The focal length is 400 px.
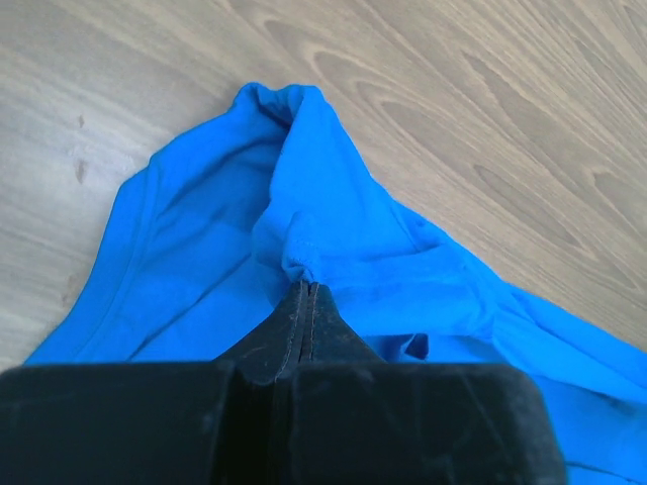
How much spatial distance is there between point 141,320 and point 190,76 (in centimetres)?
14.0

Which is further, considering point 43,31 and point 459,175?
point 459,175

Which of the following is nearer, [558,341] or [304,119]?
[304,119]

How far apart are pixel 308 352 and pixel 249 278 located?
157 mm

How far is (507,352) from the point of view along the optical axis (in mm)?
310

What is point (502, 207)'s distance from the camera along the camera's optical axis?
0.331 metres

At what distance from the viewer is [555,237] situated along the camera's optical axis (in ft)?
1.185

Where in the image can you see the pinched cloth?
(303, 265)

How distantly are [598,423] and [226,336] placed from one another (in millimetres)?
388

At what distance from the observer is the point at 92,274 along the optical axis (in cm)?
20.3

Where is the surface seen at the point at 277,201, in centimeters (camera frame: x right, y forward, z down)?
(-2.7, 21.7, -2.6)

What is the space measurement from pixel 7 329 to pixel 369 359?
0.667 ft

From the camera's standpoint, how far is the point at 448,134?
0.998ft

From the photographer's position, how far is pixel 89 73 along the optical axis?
0.669ft

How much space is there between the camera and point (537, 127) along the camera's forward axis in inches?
13.59

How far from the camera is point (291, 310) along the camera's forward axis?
112mm

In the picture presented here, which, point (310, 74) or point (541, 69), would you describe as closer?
point (310, 74)

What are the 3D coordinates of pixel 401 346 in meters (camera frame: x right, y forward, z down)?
(0.051, 0.265, 0.066)
